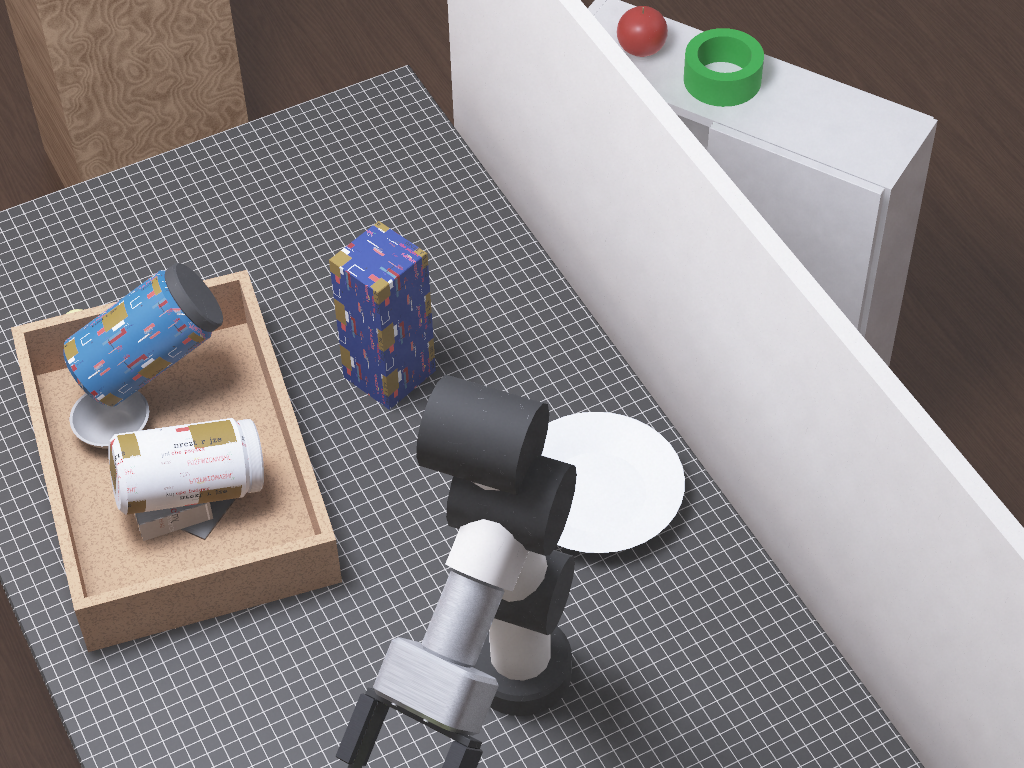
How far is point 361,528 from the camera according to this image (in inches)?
83.30

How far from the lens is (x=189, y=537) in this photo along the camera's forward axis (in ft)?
6.918

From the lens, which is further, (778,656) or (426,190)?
(426,190)

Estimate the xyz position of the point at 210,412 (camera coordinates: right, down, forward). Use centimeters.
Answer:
(-32.6, 3.1, 221.3)

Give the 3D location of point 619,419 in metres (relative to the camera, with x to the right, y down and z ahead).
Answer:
(0.114, 0.038, 2.173)

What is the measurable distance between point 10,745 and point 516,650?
134.4 cm

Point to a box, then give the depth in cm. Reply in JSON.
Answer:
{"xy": [383, 314], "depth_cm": 209.8}

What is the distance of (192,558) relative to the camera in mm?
2092

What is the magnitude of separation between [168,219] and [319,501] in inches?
20.34

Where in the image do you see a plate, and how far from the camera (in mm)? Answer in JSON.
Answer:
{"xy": [615, 480], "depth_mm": 2145}

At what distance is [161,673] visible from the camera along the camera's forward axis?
6.593 ft

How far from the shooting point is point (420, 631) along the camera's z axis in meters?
2.035

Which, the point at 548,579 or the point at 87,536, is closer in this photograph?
the point at 548,579

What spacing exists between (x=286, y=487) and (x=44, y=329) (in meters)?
0.318

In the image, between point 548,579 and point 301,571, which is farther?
point 301,571

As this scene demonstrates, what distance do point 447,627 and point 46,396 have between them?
0.791 metres

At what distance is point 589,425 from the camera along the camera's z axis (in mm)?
2174

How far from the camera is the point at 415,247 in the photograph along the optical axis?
2.105 m

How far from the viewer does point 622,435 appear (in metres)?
2.169
